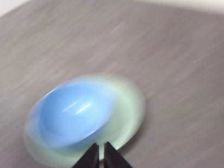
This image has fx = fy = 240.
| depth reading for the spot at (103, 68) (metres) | 0.579 |
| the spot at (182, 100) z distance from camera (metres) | 0.475 |
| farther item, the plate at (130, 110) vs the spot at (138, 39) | spot at (138, 39) |
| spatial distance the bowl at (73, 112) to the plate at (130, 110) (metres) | 0.112 |
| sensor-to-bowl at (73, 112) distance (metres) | 0.467 |
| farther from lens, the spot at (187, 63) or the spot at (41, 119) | spot at (187, 63) |
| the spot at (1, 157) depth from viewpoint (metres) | 0.419 |
